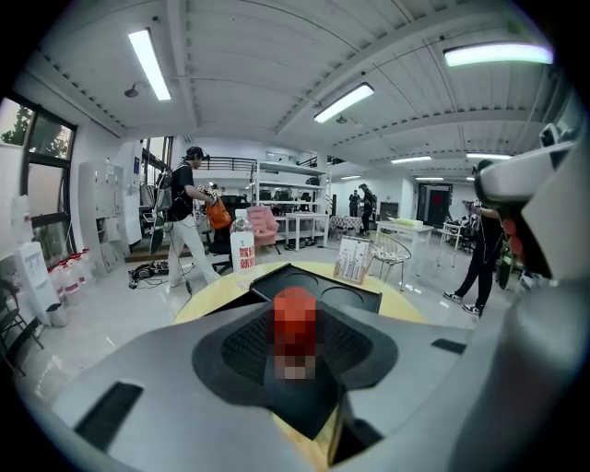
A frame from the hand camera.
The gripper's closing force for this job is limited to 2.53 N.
(1) What distance separates pixel <262, 130> from the spot at <323, 288>? A rough figure will do. Reply in plain English.
Solution: They're about 3.9 m apart.
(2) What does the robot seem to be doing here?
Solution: It seems to be working with items on a table, with a pixelated reddish object right in front of the camera.
(3) Is it the case that pixel <378, 141> lies farther from the camera than the spot at <323, 288>?
Solution: yep
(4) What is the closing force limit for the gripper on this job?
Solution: The gripper's closing force is limited to 2.53 N.
(5) Could you estimate how far the person at <188, 218> is from the camera? A rough figure will do. Reply in plain English.
Solution: 1.2 m.
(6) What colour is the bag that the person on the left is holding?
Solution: Orange
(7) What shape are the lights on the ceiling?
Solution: They are long, narrow rectangles.
(8) Tell me how far into the scene pixel <262, 130> sits, measured from the camera. A rough figure will do. Reply in plain English.
Solution: About 2.9 m.
